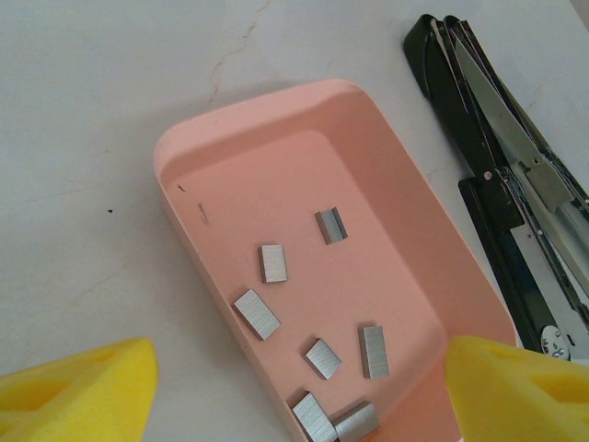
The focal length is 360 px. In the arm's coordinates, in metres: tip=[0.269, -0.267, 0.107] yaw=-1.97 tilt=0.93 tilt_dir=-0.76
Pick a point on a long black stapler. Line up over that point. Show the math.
Long black stapler: at (502, 212)
Going straight down, the gripper lands at: (220, 363)
Offset right in the picture ≈ 0.190 m
Offset up in the picture ≈ 0.100 m
Picture right, in the arm's axes = (cos(yaw), sin(yaw)) = (cos(-1.97), sin(-1.97)) = (-0.389, -0.921)
Picture up, in the arm's axes = (-sin(yaw), cos(yaw)) = (0.921, -0.389)
Move = offset right · picture right + offset up · picture up = 0.190 · (-0.389, -0.921) + 0.100 · (0.921, -0.389) = (0.018, -0.214) m
Target = tip + move = (0.269, -0.267) + (0.018, -0.214) = (0.287, -0.481) m
Distance to move = √(0.018² + (-0.214)²) = 0.215 m
Lined up already (within 0.02 m)? 0.215 ≥ 0.02, so no
